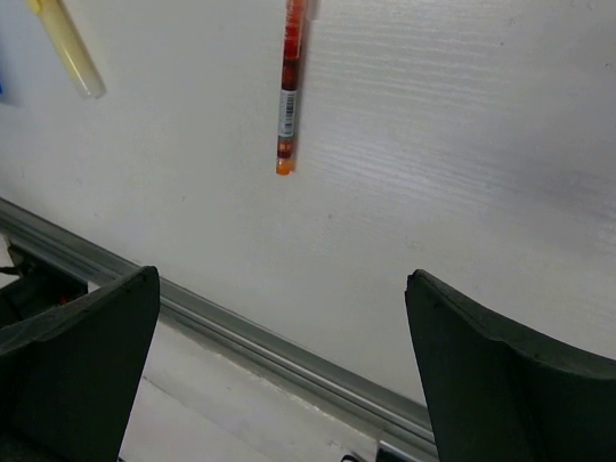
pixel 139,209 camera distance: 43 cm
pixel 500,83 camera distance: 20 cm
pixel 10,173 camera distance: 56 cm
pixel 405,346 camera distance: 32 cm
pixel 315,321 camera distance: 36 cm
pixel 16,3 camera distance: 38 cm
